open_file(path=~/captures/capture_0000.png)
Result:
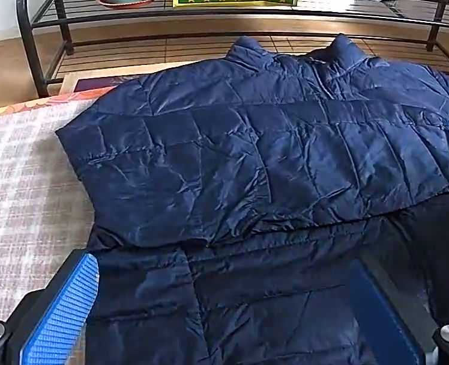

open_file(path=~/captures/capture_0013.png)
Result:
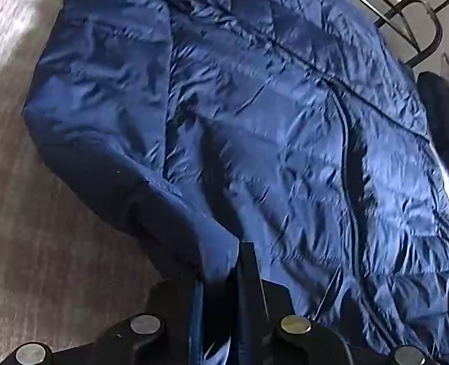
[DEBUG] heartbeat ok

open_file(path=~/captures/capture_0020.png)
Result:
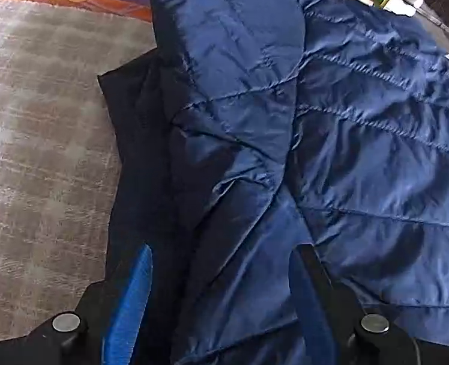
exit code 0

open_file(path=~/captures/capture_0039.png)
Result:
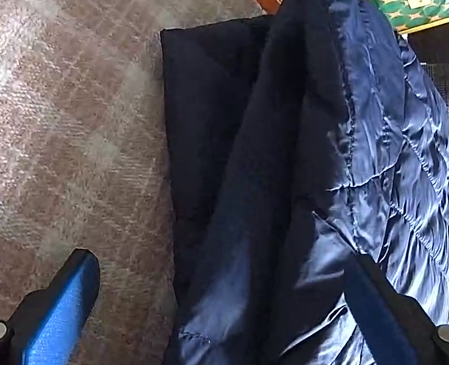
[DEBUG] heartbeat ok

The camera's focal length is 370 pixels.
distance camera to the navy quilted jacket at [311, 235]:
0.123 m
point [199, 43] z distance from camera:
0.166 m
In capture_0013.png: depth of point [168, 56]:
0.277 m
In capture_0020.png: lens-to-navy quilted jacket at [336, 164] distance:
0.177 m
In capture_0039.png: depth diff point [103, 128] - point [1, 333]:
0.068 m
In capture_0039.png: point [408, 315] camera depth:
0.081 m
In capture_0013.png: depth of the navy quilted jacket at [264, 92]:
0.320 m
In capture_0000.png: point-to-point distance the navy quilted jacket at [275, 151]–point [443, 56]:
1.253 m
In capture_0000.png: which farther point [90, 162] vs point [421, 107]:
point [421, 107]
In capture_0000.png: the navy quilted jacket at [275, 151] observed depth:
0.383 m
